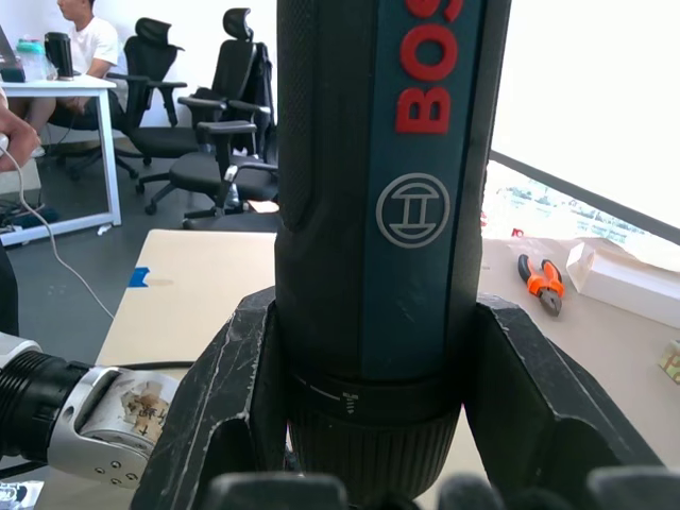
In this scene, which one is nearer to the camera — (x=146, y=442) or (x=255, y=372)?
(x=255, y=372)

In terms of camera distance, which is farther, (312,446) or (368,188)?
(312,446)

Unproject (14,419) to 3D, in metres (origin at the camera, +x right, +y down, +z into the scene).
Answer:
(-0.181, 0.094, 0.227)

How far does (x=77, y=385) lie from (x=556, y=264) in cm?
68.2

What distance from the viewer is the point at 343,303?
0.221 ft

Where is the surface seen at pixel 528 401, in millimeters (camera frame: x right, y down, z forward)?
(27, 22, 60)

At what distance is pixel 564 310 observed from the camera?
555 millimetres

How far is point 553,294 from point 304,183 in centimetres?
56.1

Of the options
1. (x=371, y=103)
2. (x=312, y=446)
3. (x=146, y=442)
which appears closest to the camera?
(x=371, y=103)

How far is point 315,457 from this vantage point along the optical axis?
0.273ft

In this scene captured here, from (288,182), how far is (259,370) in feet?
0.096

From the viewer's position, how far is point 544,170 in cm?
106.2

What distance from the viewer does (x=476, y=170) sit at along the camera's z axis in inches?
2.52

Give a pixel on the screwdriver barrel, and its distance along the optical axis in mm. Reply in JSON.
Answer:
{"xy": [384, 213], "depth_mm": 62}

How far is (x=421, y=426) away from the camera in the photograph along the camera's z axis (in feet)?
0.252

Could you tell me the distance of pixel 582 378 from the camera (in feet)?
0.201

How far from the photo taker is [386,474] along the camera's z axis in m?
0.081

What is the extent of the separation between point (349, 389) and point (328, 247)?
0.086 feet
